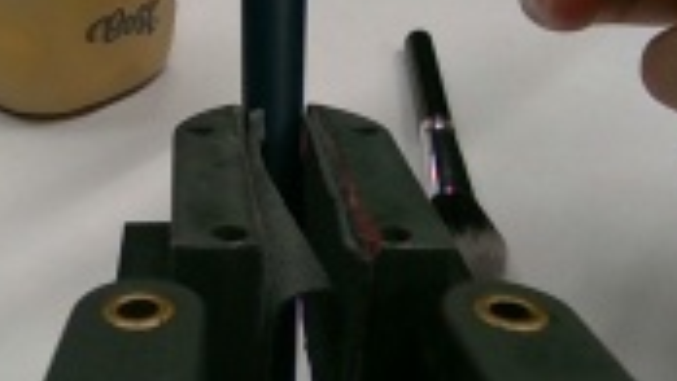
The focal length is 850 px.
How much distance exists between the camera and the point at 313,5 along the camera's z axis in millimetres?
394

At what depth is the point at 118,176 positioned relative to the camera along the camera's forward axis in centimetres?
26.4

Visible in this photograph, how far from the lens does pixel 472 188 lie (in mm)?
268

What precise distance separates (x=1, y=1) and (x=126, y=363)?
0.23m

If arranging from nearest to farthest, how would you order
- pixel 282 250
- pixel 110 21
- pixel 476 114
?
pixel 282 250
pixel 110 21
pixel 476 114

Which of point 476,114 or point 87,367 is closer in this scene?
point 87,367

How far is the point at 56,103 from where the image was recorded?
276 millimetres

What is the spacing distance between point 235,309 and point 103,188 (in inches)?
7.65

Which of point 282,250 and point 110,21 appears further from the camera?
point 110,21

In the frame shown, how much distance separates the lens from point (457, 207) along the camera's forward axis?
25.3cm

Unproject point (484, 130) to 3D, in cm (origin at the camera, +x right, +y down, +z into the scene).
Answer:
(5.2, -2.3, 32.3)

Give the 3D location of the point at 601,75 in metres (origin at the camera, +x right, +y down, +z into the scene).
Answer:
(0.108, -0.049, 0.375)

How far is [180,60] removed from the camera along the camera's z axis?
0.33m

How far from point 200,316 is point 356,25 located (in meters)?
0.33

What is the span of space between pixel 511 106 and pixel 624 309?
10.9cm

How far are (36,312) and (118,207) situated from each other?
0.05 m

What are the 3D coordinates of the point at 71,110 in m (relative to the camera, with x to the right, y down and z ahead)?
(-0.092, -0.028, 0.282)

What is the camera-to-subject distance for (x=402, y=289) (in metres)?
0.08

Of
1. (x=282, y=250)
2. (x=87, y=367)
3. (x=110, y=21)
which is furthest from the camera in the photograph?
(x=110, y=21)

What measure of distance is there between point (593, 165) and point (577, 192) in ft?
0.07

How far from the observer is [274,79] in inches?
3.57

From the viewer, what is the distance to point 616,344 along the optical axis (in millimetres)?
242
